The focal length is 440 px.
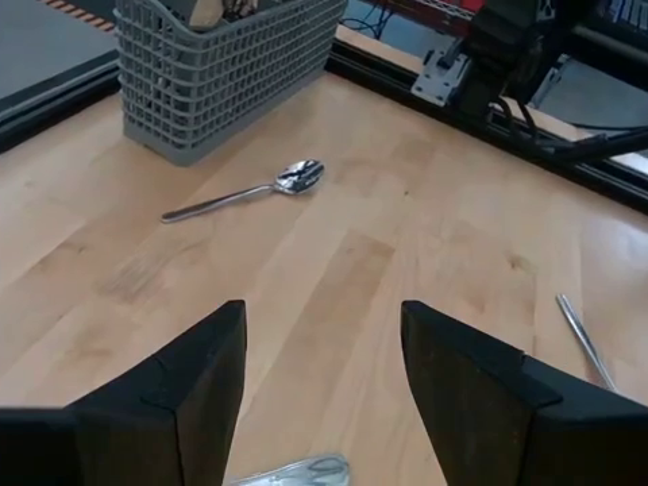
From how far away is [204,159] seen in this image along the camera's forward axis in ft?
1.443

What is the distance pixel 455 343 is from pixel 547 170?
0.626 metres

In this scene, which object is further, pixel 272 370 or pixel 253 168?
pixel 253 168

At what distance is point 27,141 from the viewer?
387mm

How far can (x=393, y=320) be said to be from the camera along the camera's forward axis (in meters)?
0.372

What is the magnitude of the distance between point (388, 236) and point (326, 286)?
100mm

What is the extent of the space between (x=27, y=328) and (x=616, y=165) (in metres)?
0.718

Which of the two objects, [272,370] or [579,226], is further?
[579,226]

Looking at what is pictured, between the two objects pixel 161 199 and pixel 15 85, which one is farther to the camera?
pixel 15 85

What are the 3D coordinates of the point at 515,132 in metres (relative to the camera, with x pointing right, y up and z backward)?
(0.261, 0.151, -0.627)

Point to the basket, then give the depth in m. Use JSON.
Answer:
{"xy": [204, 97], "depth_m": 0.382}

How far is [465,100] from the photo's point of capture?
2.043ft

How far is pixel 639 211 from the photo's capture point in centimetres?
62.0

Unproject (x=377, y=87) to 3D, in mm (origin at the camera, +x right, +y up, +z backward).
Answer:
(75, 225, -641)

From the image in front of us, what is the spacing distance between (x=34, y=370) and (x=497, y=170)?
553mm

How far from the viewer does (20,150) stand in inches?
14.81

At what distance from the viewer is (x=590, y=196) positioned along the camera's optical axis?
61.3 cm

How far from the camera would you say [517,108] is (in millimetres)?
662
